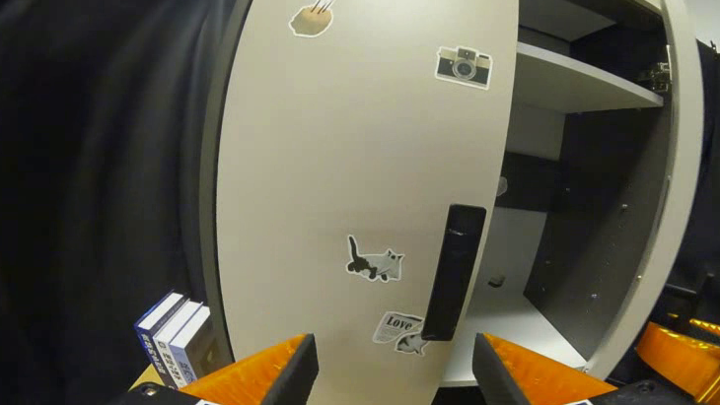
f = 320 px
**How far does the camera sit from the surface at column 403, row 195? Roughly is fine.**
26 cm.

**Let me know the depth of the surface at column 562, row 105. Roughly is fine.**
45 cm.

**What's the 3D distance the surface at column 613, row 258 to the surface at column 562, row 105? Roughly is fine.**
31 cm.

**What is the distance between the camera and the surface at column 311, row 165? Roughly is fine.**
26 cm.

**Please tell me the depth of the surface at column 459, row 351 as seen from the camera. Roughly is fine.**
41 cm.

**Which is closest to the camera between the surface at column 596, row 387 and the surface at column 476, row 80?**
The surface at column 596, row 387.

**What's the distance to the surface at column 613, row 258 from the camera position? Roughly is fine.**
34 cm.

